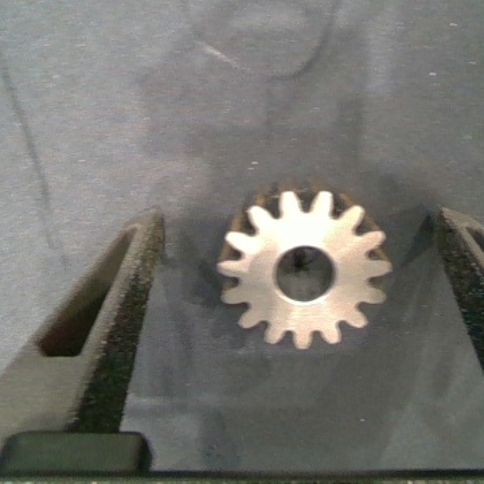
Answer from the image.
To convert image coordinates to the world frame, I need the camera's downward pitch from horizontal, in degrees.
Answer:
71
